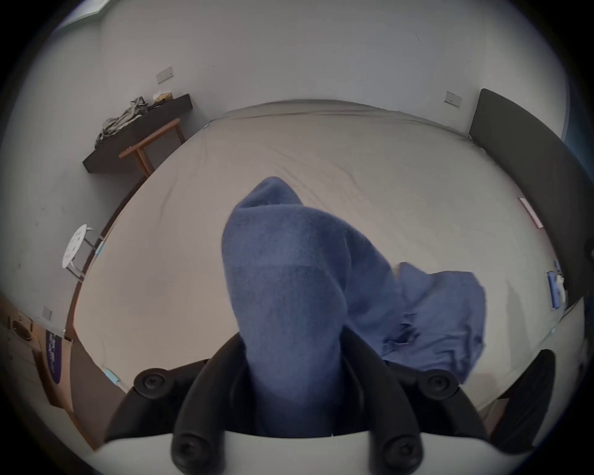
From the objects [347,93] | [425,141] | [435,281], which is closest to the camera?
[435,281]

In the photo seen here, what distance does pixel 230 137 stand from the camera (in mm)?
633

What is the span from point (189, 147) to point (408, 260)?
35.61 inches

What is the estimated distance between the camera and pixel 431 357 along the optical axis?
138 mm

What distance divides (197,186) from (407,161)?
651mm

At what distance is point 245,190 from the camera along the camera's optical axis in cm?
39.7

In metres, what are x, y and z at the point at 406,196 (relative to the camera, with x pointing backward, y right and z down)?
(-0.365, 0.266, -0.100)

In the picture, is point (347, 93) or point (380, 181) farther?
point (347, 93)

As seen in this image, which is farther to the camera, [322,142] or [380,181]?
[322,142]

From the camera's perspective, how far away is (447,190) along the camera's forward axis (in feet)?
1.263

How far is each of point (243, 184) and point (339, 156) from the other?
28.5cm

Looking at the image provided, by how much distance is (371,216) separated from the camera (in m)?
0.332

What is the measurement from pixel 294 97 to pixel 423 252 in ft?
4.001

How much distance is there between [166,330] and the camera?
0.209 m

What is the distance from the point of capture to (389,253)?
0.281 meters

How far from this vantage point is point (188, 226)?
339mm

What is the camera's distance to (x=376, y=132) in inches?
23.89

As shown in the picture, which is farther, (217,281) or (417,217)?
(417,217)

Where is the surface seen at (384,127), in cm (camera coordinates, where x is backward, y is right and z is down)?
(-65.8, 41.4, -52.6)

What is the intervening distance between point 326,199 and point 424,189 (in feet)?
0.943

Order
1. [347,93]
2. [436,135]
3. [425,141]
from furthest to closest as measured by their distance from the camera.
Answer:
[347,93], [436,135], [425,141]

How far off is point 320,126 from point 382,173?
0.390 metres

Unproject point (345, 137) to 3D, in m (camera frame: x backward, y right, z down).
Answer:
(-0.560, 0.176, -0.367)
